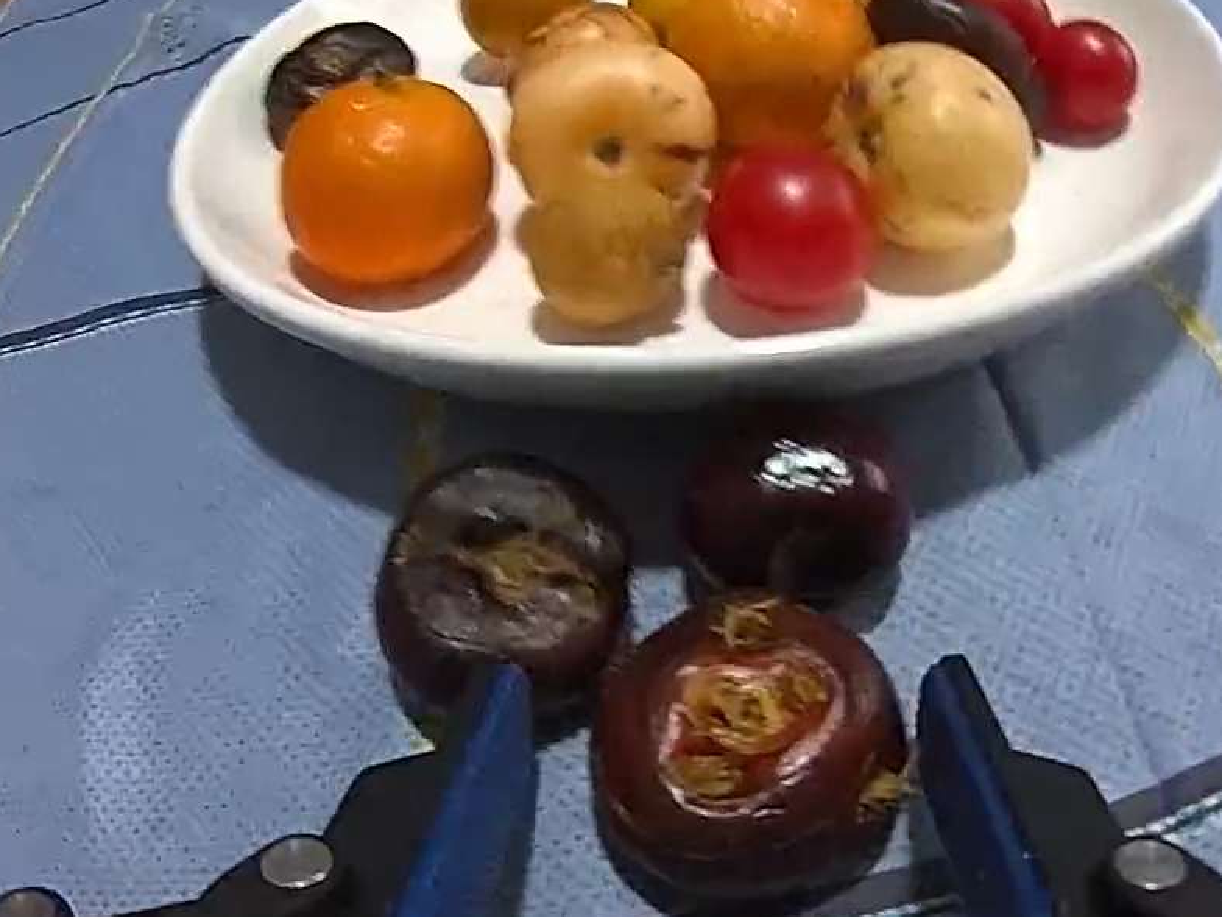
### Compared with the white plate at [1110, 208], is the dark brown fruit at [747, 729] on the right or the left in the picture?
left

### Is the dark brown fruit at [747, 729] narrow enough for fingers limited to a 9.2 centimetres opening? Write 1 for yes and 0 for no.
1

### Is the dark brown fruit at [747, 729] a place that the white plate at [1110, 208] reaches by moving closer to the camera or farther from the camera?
closer

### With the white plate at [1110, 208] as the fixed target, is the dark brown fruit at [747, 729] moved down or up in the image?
up

